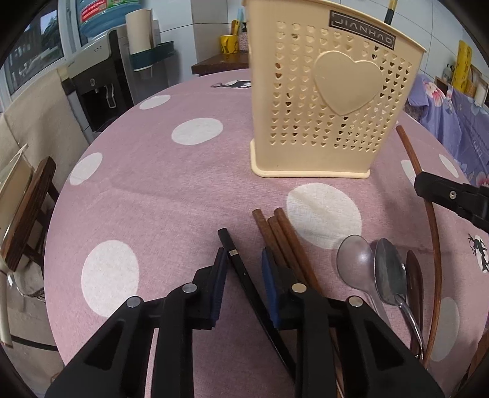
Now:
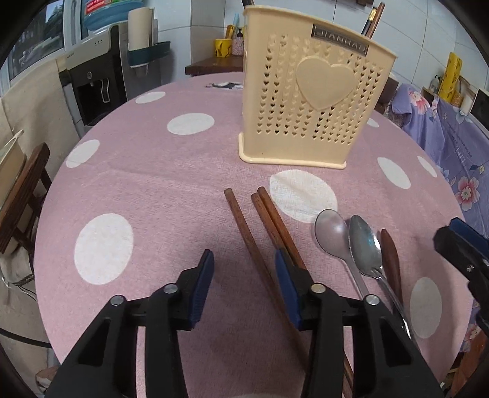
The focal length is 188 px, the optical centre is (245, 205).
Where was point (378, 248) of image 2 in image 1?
[403, 273]
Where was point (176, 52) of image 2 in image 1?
[181, 52]
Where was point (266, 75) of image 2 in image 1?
[278, 75]
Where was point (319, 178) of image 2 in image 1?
[341, 191]
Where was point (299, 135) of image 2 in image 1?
[318, 144]
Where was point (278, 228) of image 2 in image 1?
[297, 259]
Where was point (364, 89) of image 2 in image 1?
[392, 89]
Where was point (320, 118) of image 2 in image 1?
[343, 125]
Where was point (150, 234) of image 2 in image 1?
[156, 267]
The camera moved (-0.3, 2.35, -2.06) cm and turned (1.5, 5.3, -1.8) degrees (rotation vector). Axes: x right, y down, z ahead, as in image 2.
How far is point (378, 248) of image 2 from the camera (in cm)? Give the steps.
Same point in image 1: (403, 273)
Lens distortion: too large to triangulate
Estimated depth ≈ 13.2 cm
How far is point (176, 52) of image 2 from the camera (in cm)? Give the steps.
Same point in image 1: (181, 52)
Lens distortion: too large to triangulate
Estimated depth ≈ 55.8 cm
